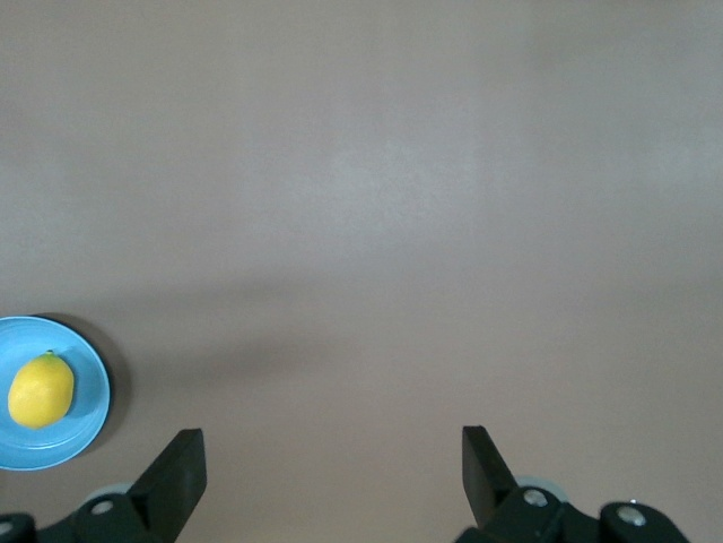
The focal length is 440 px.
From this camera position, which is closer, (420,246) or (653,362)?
(420,246)

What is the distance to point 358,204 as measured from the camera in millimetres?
587

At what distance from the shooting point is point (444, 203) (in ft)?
1.97

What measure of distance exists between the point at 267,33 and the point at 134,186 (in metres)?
0.26

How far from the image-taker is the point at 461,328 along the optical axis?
0.62m

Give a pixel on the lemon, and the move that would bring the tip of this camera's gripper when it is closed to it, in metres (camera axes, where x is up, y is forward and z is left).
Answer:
[41,390], offset (-0.080, 0.352, 0.374)

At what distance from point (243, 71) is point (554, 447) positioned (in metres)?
0.69

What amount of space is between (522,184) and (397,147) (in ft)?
0.60

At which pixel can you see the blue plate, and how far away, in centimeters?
(93,385), 56.6 centimeters

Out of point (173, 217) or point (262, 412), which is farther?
point (262, 412)

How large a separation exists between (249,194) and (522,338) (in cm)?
43.3

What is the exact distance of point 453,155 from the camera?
1.950 ft

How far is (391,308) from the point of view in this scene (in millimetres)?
606

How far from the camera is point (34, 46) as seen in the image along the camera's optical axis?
1.727 ft

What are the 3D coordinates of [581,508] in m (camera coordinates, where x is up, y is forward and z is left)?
(-0.364, 0.670, -0.336)

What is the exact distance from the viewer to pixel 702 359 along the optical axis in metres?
0.67

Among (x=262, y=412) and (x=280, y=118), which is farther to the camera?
(x=262, y=412)

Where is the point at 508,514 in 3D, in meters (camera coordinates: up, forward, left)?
(-0.055, 0.100, -0.033)

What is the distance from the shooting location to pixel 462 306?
617 mm
